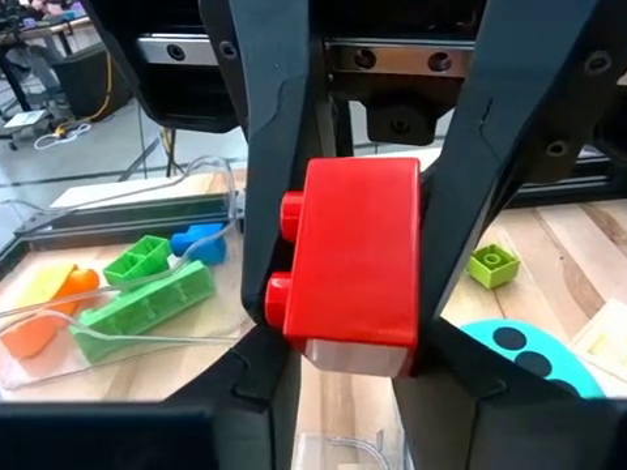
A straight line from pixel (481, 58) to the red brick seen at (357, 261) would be 1.9 in long.
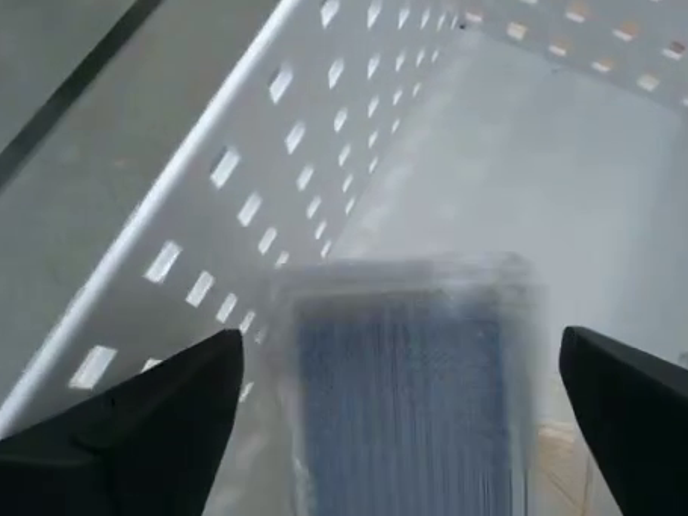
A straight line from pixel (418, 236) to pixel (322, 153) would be 2.6 in long.
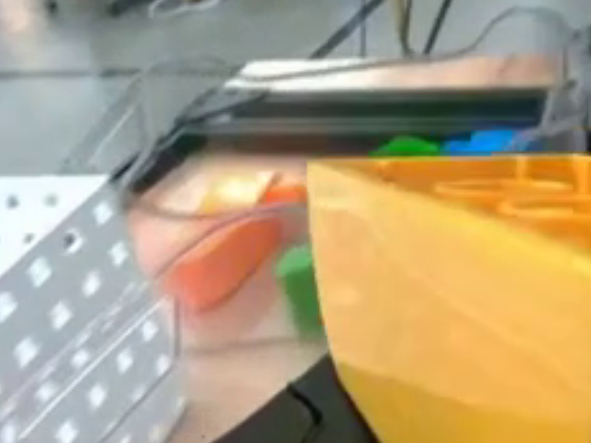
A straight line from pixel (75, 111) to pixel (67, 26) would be 49.3 in long.
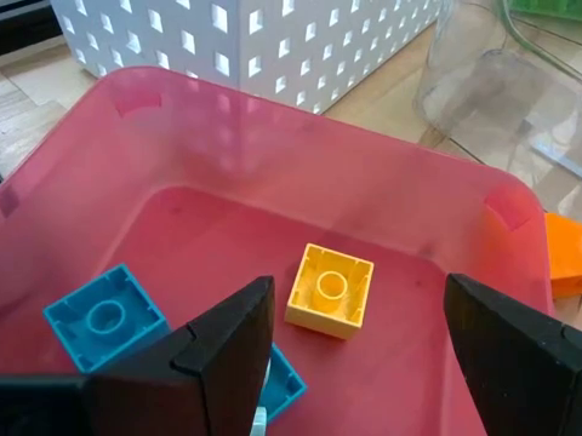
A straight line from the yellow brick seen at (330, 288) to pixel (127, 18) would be 6.2 in long.
